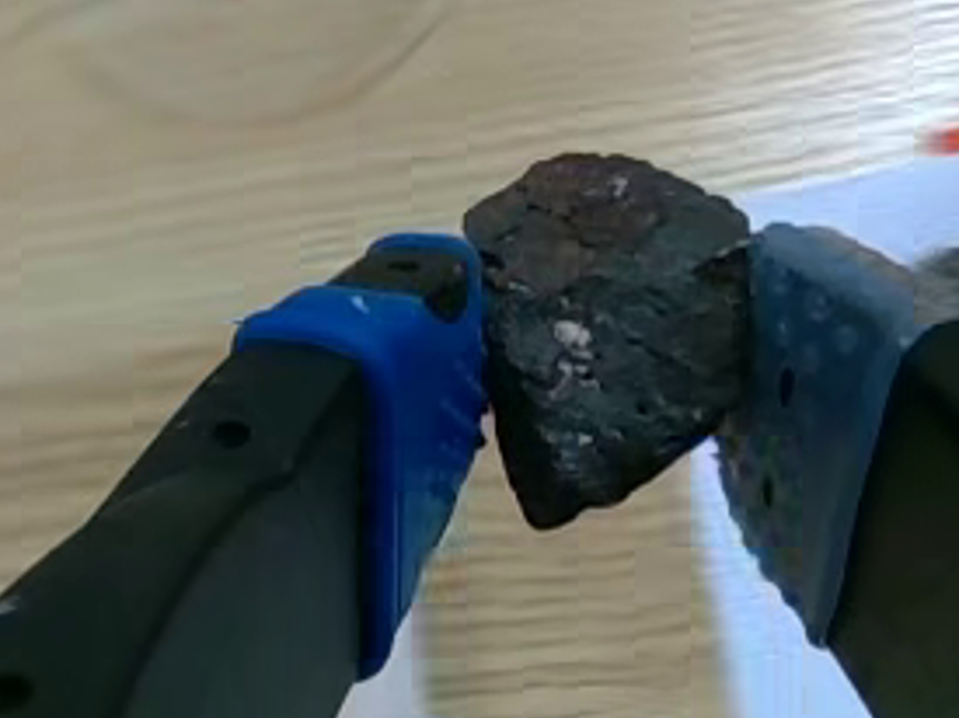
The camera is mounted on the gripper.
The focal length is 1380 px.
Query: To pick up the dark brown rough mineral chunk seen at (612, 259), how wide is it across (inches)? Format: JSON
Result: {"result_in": 0.9}
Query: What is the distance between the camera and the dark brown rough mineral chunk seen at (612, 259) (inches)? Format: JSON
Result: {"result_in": 5.0}
